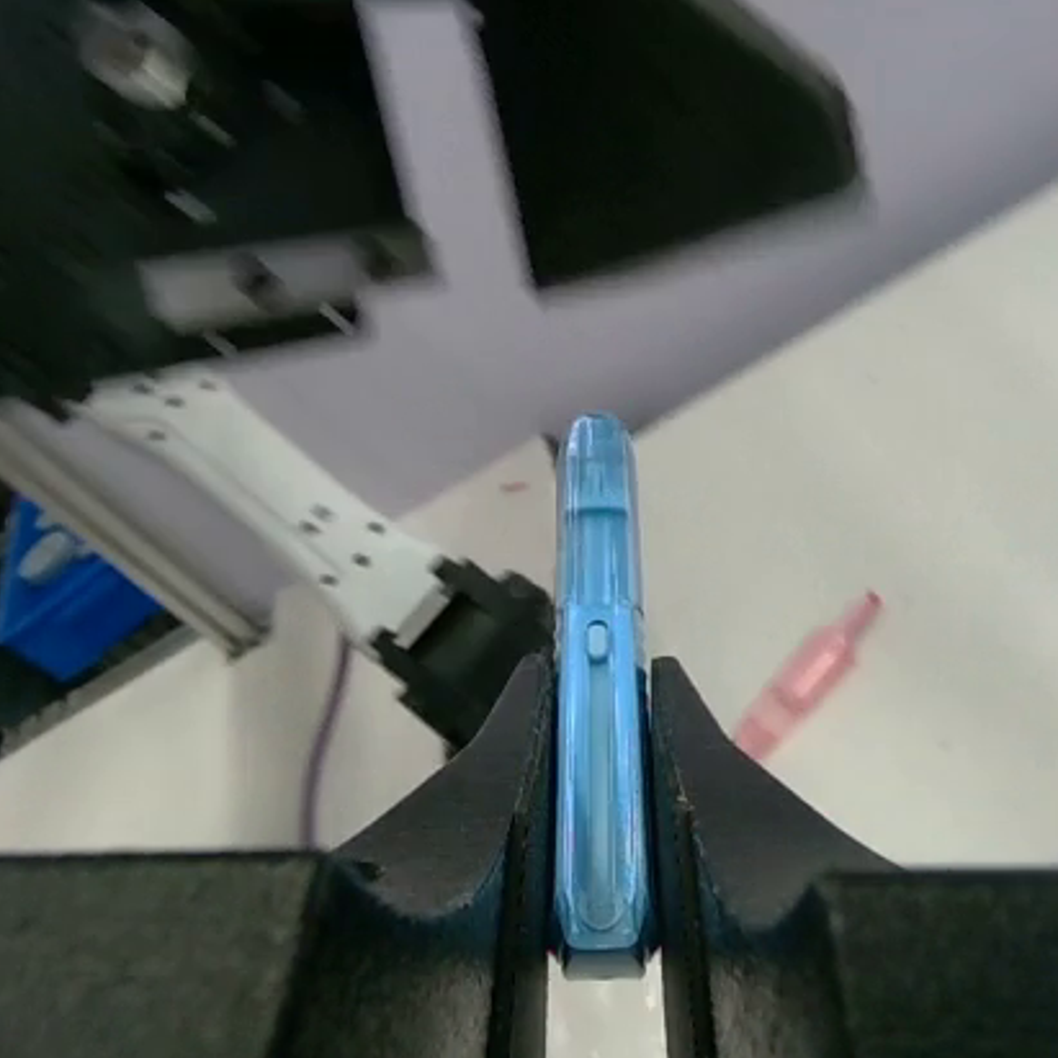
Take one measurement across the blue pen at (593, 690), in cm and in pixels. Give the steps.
Real size ≈ 1.1 cm
Edge pixels: (556, 691), (643, 689)
Size in pixels = √((643 − 556)² + (691 − 689)²) = 87 px
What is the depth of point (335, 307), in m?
0.16
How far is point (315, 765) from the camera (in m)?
0.70
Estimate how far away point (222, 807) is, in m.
0.72
